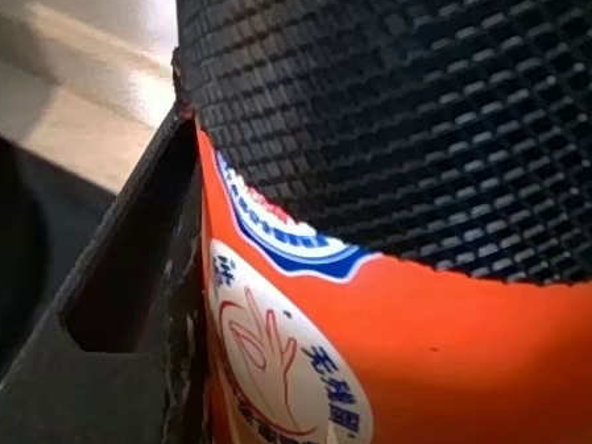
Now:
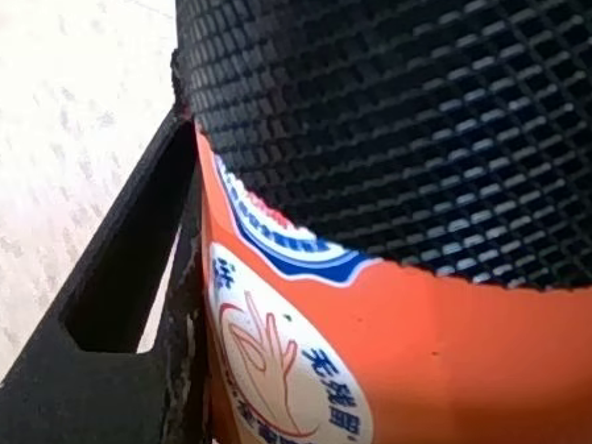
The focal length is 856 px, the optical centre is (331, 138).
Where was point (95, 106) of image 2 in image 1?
hidden
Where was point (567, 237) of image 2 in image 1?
on the gripper
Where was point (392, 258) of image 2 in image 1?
on the gripper
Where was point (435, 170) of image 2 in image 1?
on the gripper
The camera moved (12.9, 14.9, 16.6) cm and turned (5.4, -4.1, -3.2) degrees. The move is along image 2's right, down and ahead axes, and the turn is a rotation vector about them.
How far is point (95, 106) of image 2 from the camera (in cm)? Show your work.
Match in image 1: hidden, so can't triangulate
Depth by eye ≈ 25.6 cm
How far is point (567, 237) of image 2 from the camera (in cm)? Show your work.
Match in image 1: it moves with the camera, so can't triangulate
Depth by eye ≈ 6.5 cm
